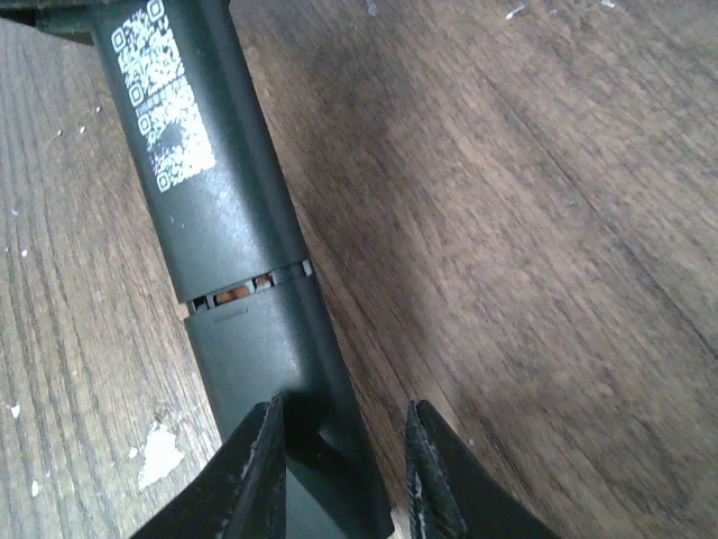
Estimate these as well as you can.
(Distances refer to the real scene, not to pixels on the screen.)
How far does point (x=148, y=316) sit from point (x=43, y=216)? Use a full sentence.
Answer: In the real scene, point (x=43, y=216) and point (x=148, y=316) are separated by 8.9 cm, point to point.
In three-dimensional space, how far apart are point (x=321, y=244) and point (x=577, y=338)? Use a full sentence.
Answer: In the real scene, point (x=321, y=244) and point (x=577, y=338) are separated by 7.5 cm, point to point.
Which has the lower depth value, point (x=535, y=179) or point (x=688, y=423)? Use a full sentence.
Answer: Out of point (x=535, y=179) and point (x=688, y=423), closest to the camera is point (x=688, y=423).
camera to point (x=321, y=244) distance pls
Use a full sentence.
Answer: The range from the camera to point (x=321, y=244) is 13.5 cm.
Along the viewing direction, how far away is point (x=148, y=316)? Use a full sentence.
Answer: Measured from the camera, point (x=148, y=316) is 15.6 cm away.
